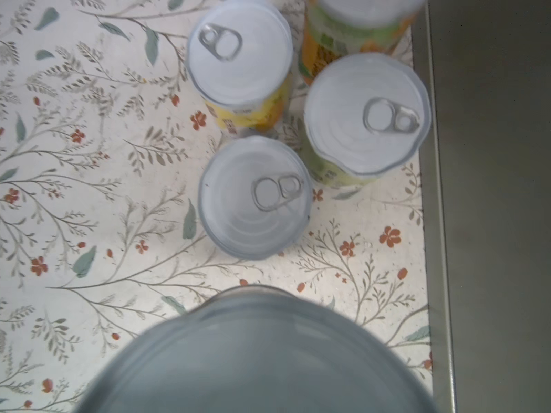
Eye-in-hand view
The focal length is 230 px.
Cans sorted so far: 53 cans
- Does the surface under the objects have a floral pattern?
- Yes
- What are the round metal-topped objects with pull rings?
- Food cans
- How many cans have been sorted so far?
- 53 cans
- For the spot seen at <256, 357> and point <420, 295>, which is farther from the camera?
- point <420, 295>
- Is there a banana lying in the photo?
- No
